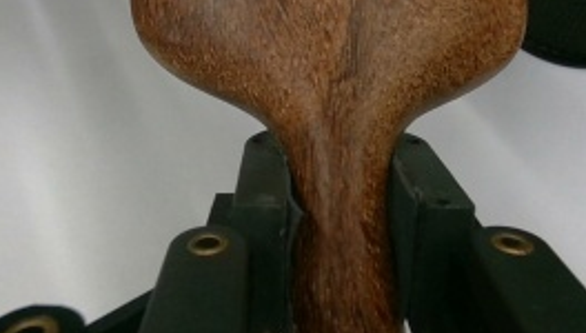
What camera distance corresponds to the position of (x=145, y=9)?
89 mm

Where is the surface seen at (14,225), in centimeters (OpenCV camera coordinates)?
(-11.5, 2.4, 19.9)

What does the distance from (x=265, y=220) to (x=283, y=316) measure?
15 millimetres

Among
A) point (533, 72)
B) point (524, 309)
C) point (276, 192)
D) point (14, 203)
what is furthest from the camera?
point (533, 72)

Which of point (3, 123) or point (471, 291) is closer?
point (471, 291)

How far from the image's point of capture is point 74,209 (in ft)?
0.661

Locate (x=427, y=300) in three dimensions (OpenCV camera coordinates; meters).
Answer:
(0.021, 0.021, 0.076)

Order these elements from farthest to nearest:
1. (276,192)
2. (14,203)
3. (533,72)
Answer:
(533,72) → (14,203) → (276,192)

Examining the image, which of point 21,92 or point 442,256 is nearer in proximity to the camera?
point 442,256

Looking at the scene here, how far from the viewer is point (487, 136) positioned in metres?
0.213

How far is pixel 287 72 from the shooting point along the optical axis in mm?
87

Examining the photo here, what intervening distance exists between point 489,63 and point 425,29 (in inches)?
0.56

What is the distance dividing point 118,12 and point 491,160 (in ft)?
0.662

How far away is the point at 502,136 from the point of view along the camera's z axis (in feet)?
0.699

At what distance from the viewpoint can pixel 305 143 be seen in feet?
0.284

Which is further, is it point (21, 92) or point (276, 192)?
point (21, 92)

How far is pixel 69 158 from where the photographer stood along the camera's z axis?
0.213 metres

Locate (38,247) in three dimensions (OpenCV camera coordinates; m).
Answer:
(-0.102, 0.032, 0.195)

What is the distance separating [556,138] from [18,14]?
277 millimetres

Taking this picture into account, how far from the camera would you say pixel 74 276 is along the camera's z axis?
189 mm

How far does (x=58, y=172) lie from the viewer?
0.690 ft
